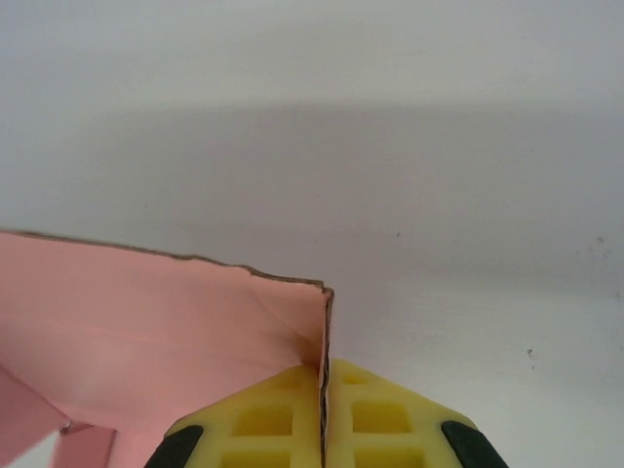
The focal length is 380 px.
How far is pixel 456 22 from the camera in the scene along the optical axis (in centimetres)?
26.6

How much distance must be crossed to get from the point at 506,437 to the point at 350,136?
0.646ft

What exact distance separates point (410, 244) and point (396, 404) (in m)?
0.167

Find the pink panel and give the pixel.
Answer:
(147,323)

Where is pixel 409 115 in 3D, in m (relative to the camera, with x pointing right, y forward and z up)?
(0.064, 0.255, 0.079)

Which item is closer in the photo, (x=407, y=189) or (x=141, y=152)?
(x=407, y=189)

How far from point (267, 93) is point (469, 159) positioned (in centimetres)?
15.5

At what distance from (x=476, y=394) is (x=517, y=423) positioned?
0.074 ft

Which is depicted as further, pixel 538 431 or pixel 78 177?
pixel 78 177

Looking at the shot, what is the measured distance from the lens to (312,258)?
24.3 centimetres

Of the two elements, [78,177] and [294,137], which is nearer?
[294,137]

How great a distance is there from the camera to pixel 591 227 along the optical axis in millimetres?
208

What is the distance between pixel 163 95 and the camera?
0.316 meters

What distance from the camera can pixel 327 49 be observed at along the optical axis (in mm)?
287

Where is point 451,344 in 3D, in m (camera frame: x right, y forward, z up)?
(0.076, 0.209, -0.061)

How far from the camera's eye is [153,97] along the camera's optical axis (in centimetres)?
31.8

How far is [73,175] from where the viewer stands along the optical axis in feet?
1.032

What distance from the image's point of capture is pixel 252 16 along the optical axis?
317mm
